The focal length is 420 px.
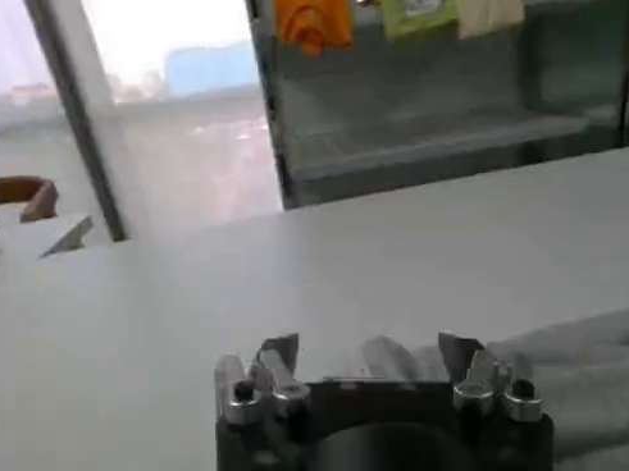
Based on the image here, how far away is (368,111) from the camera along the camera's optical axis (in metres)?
1.482

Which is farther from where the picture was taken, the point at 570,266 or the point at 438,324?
the point at 570,266

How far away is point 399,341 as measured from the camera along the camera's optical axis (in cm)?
30.3

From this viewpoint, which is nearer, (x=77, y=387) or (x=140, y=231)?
(x=77, y=387)

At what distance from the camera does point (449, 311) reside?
326 millimetres

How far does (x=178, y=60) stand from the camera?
157.2 cm

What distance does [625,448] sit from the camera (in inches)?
7.70

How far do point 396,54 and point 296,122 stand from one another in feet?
1.346

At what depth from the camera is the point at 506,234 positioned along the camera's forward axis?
43.3 cm

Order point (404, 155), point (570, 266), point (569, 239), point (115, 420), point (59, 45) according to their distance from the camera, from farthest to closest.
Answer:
1. point (59, 45)
2. point (404, 155)
3. point (569, 239)
4. point (570, 266)
5. point (115, 420)

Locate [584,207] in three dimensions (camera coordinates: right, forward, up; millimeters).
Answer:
(314, 467, 32)

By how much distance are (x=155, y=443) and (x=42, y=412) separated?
100 millimetres

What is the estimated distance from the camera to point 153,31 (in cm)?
153.4

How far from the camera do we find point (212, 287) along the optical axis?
434 millimetres

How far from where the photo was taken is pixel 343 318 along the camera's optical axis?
343 millimetres

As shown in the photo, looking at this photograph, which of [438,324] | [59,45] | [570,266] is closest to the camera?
[438,324]

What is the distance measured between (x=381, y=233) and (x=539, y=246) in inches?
6.70

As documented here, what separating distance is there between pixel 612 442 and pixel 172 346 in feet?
0.992

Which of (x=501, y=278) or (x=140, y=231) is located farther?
(x=140, y=231)

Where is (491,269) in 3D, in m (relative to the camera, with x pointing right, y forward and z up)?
(0.162, 0.375, -0.031)

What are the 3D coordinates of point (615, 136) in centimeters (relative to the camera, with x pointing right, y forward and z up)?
(85.3, 113.3, 28.2)

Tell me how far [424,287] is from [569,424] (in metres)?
0.171

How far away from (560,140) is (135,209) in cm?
161.5
